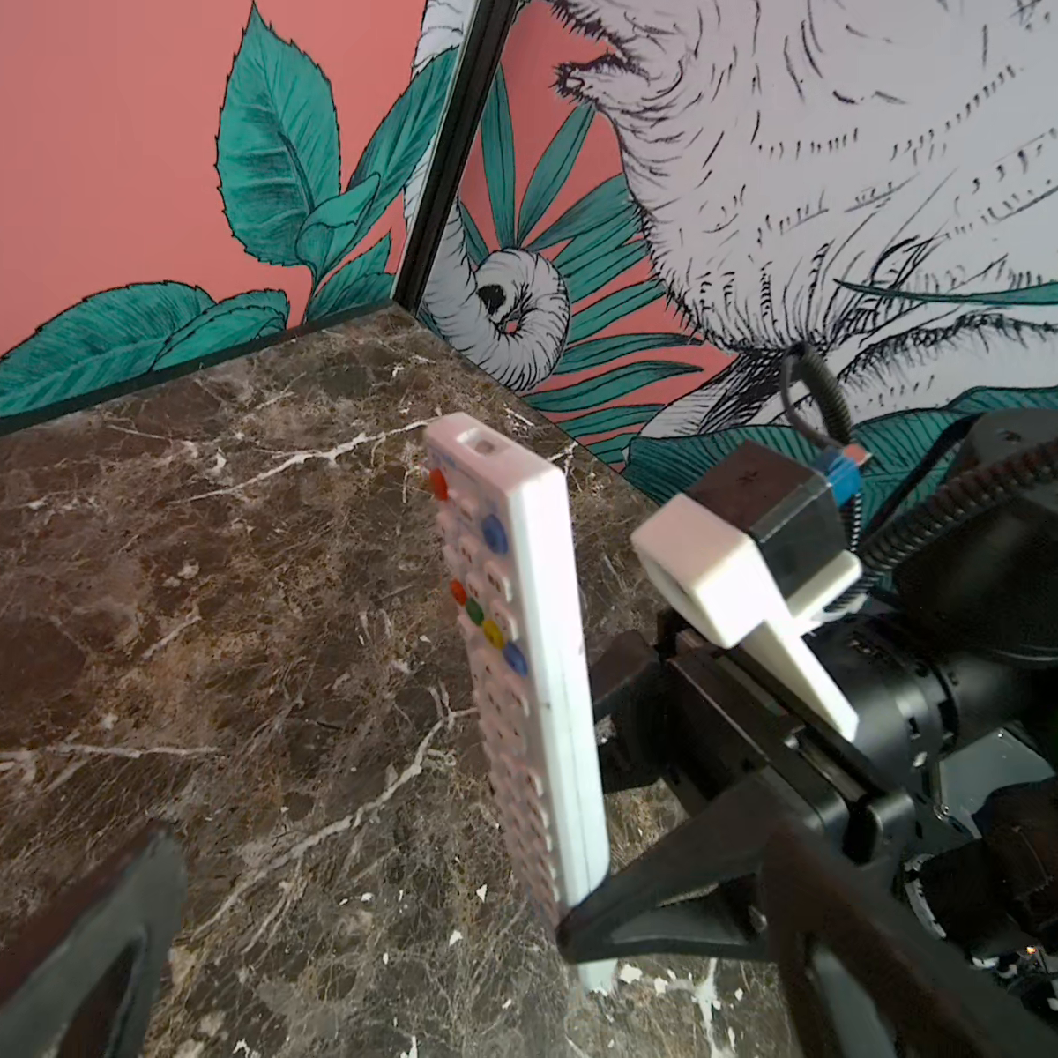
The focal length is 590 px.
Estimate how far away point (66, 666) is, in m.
0.353
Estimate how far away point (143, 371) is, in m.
0.566
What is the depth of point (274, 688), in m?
0.391
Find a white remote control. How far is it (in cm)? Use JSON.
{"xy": [504, 523], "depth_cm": 12.6}
